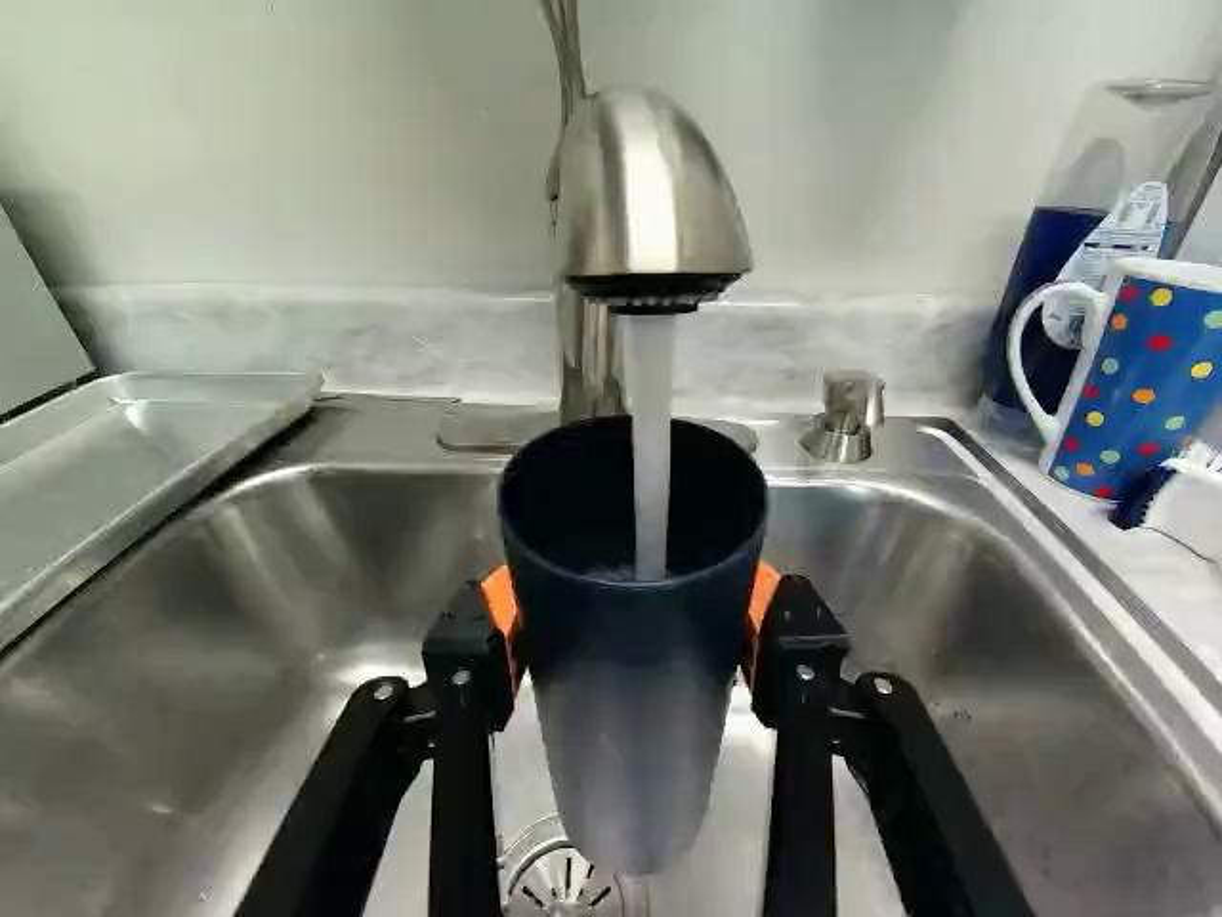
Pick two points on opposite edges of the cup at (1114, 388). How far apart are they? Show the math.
True span: about 14.7 cm
Edge pixels: (1114, 264), (1114, 497)
Span in pixels = 497 - 264 = 233 px
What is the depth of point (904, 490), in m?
0.321
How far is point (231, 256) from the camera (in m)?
0.414
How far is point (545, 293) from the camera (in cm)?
40.6
